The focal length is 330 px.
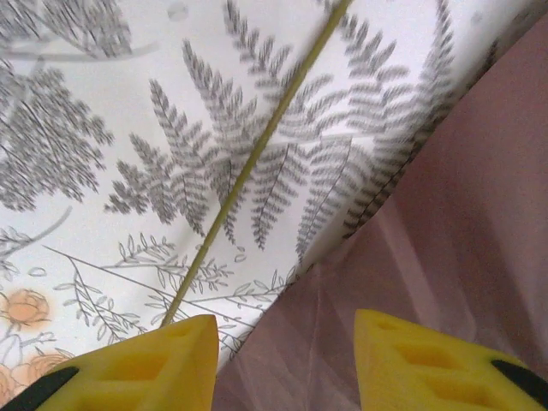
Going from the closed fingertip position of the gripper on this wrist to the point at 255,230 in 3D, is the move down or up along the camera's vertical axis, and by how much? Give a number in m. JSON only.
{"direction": "up", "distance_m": 0.024}

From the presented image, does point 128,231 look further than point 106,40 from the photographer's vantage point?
Yes

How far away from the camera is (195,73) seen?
0.119 metres

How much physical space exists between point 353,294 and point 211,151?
3.50 inches

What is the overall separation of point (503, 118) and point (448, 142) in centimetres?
2.2

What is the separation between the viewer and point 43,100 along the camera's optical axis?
0.391ft

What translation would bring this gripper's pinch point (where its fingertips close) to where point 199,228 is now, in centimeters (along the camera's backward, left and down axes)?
(-4.5, 3.4, -2.5)

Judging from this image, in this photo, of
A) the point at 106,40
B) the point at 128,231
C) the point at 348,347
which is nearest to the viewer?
the point at 106,40

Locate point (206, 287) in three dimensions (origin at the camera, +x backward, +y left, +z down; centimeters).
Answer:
(-14.9, 3.1, 3.6)

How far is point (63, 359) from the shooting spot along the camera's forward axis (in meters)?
0.159

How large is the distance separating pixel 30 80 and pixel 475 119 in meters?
0.165

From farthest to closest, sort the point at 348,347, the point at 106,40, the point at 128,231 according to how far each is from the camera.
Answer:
1. the point at 348,347
2. the point at 128,231
3. the point at 106,40

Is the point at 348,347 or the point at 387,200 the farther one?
the point at 348,347

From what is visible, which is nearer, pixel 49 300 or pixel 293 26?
pixel 293 26

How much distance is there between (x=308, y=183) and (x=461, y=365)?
0.277 ft

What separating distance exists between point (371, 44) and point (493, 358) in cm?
10.3

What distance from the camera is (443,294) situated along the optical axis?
0.156m

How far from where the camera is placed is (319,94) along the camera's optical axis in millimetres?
123

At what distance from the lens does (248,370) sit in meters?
0.166

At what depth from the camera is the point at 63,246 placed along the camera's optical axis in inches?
5.46

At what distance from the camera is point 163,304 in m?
0.151

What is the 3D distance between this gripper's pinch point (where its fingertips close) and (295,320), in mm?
65

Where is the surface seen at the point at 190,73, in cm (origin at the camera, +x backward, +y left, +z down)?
(-11.8, 3.1, -4.7)

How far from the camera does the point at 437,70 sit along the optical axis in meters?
0.122

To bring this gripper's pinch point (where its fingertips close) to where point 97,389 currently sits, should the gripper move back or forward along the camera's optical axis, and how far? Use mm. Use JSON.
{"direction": "back", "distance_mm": 34}

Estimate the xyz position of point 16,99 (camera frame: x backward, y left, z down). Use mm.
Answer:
(-119, 94, -38)

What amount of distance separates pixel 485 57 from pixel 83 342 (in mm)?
209
